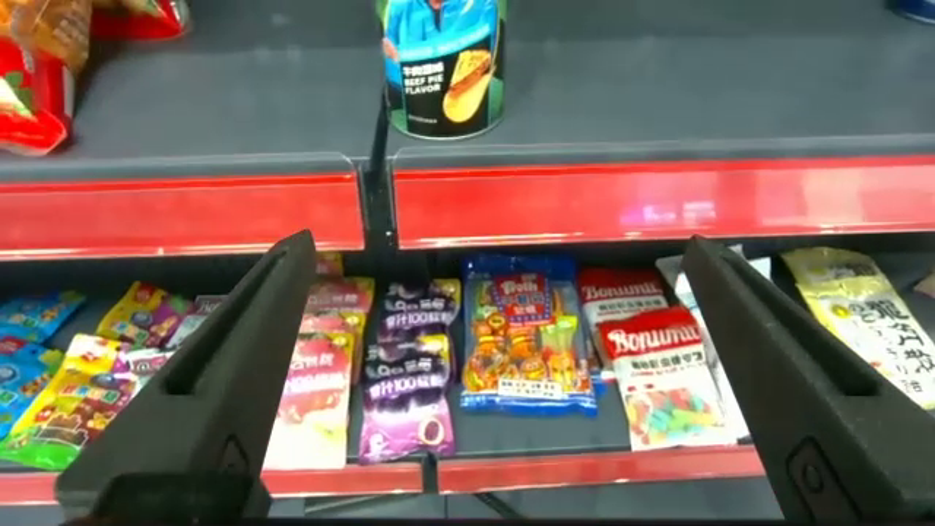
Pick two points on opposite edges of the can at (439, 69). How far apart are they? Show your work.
Real span ≈ 5.8 cm
Opposite edges: (384, 69), (503, 69)
Span in pixels = 503 − 384 = 119 px
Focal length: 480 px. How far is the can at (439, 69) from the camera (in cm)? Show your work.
Distance = focal length × real span ÷ span in pixels = 480 × 5.8 ÷ 119 = 23.4 cm
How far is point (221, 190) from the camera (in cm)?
24.1
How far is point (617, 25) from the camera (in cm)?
35.2
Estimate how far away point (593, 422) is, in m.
0.57
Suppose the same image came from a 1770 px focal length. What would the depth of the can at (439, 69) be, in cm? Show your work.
Distance = focal length × real span ÷ span in pixels = 1770 × 5.8 ÷ 119 = 86.3 cm
